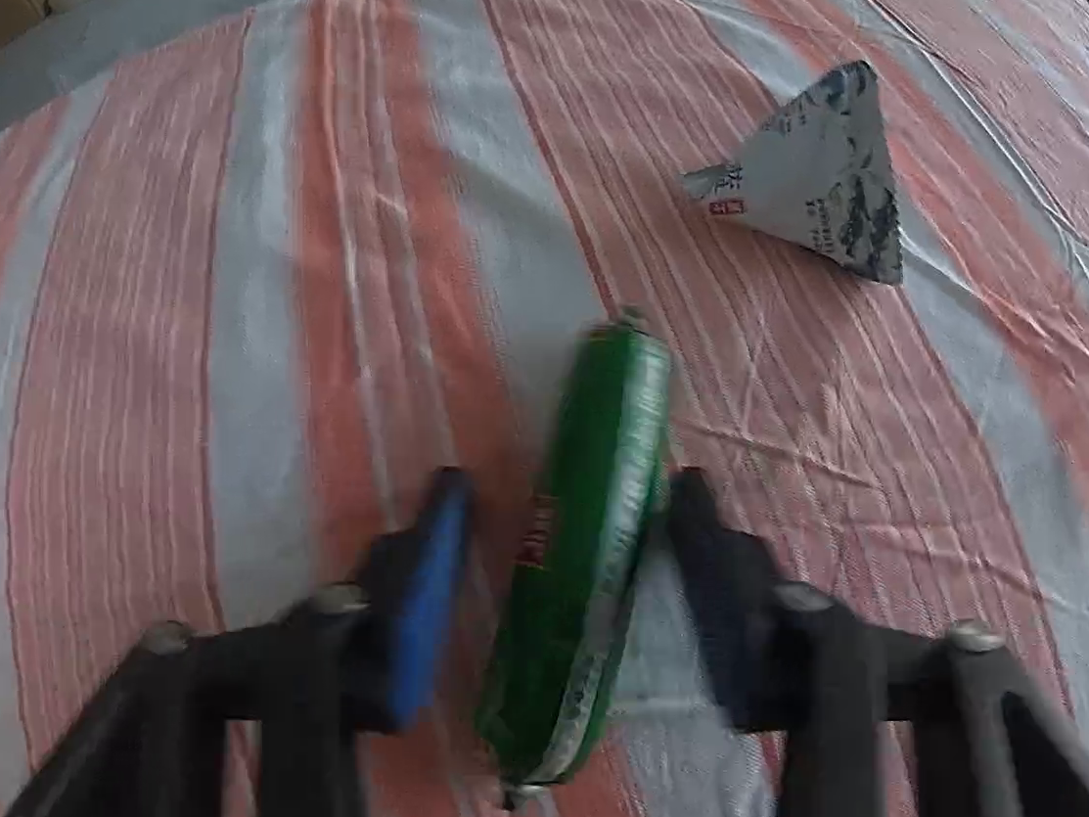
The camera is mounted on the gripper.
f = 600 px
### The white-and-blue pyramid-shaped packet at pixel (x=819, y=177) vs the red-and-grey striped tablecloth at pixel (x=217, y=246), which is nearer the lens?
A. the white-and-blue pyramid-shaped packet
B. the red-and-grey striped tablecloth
A

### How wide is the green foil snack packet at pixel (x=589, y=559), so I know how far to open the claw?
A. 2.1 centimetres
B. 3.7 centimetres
A

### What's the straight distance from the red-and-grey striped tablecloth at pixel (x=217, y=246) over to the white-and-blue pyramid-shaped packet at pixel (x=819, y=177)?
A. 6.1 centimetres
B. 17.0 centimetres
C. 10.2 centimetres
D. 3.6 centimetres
B

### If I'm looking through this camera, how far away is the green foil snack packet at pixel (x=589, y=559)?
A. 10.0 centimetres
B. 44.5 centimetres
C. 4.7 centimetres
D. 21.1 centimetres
A

